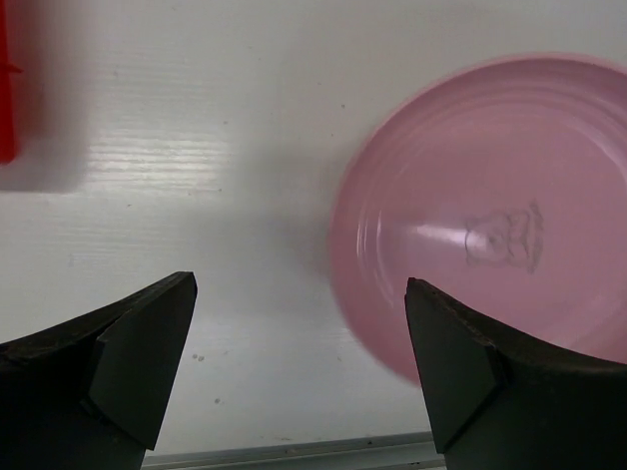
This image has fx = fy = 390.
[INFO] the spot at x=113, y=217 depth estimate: 27.6 cm.
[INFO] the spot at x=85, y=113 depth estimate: 26.3 cm.
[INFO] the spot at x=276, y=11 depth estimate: 27.8 cm.
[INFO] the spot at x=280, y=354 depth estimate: 31.5 cm.
